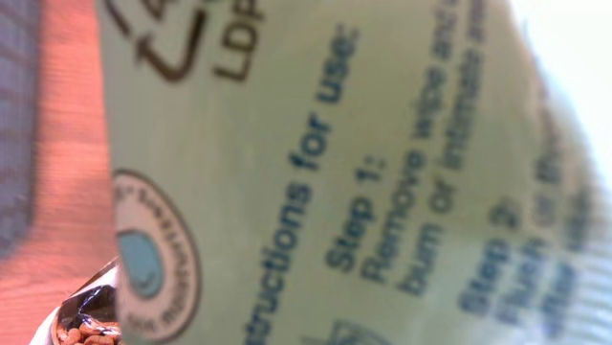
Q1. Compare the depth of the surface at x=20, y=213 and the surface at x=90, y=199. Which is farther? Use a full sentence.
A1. As for the surface at x=20, y=213 and the surface at x=90, y=199, the farther away is the surface at x=90, y=199.

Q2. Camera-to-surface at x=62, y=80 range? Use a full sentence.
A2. Seen from the camera, the surface at x=62, y=80 lies at a depth of 36.1 centimeters.

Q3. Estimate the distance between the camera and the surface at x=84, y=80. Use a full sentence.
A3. From where the picture was taken, the surface at x=84, y=80 is about 36.7 centimeters away.

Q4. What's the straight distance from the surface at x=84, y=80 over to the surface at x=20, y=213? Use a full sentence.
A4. A straight line from the surface at x=84, y=80 to the surface at x=20, y=213 would be 16.2 centimeters long.

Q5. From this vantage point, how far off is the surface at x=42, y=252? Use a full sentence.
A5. The z-distance from the camera to the surface at x=42, y=252 is 36.4 centimeters.

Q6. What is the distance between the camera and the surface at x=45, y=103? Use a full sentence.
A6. The scene depth at the surface at x=45, y=103 is 35.8 centimeters.

